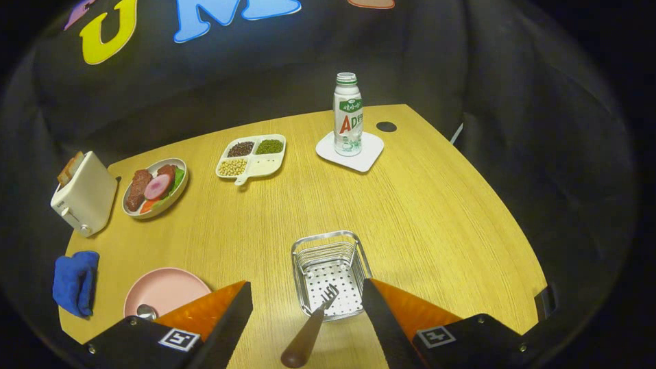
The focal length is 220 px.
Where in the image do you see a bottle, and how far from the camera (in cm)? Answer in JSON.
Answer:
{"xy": [347, 113], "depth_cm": 40.1}

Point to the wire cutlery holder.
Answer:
(330,264)

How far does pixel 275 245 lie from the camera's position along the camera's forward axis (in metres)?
0.324

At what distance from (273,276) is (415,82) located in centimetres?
72.1

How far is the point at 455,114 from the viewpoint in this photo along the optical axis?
691 mm

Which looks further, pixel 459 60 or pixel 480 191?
pixel 459 60

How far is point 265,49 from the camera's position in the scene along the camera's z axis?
49.6 cm

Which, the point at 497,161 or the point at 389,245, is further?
the point at 497,161

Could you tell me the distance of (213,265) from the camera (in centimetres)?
29.4

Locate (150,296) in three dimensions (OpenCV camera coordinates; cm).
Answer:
(-27.6, 19.8, 22.6)

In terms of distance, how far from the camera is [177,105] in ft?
1.838

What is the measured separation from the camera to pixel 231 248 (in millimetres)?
319

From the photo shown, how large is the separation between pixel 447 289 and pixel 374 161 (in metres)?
0.310

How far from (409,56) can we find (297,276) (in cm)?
71.5

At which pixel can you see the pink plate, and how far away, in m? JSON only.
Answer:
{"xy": [170, 288], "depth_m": 0.243}

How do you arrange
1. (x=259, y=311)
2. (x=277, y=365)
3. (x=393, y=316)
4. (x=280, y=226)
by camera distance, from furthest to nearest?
(x=280, y=226) > (x=259, y=311) > (x=277, y=365) > (x=393, y=316)

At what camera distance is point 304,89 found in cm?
61.7

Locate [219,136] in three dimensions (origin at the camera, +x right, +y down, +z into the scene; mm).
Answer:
(-333, -176, 624)

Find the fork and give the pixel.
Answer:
[307,336]

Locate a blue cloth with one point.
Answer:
(76, 281)

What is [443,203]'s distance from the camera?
36.8cm

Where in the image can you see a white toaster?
(84, 196)

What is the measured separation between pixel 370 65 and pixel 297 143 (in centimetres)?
35.8
